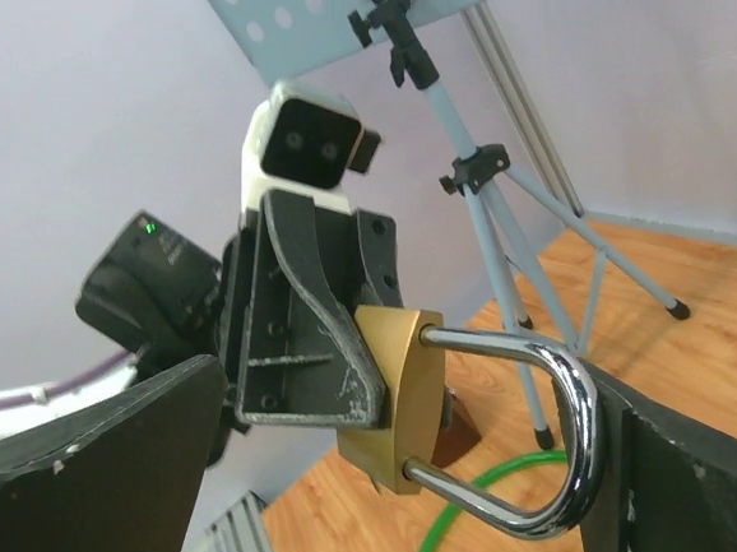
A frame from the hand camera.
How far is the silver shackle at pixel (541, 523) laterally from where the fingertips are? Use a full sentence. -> The sideways correction needed to align the end effector with the silver shackle at pixel (541, 523) is 3.6cm right.
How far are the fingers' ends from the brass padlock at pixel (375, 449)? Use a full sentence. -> The separation between the fingertips and the brass padlock at pixel (375, 449) measures 3.6cm.
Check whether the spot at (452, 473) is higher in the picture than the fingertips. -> No.
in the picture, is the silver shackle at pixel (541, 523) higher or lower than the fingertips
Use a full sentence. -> In the picture, the silver shackle at pixel (541, 523) appears lower than the fingertips.
